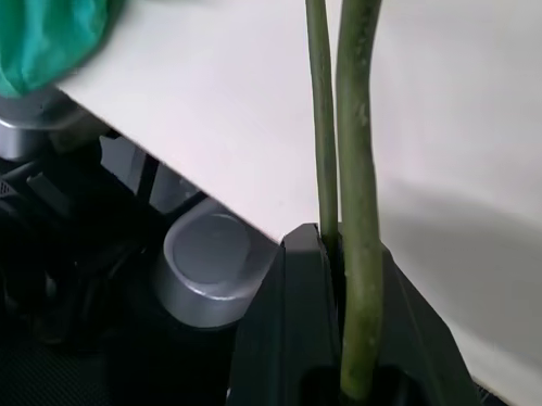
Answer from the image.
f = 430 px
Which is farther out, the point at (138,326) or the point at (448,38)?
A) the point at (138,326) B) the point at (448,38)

A

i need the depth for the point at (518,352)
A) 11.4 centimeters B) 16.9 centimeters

A

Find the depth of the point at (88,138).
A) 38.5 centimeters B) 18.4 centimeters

A

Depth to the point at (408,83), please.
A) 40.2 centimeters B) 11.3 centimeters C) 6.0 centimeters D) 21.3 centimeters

B

